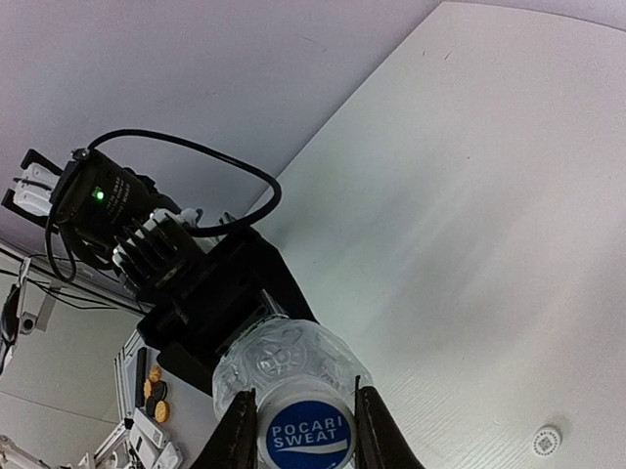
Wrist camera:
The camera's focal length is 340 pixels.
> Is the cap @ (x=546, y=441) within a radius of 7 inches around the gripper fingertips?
No.
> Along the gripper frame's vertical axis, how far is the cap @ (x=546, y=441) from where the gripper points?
Down by 7.4 inches.
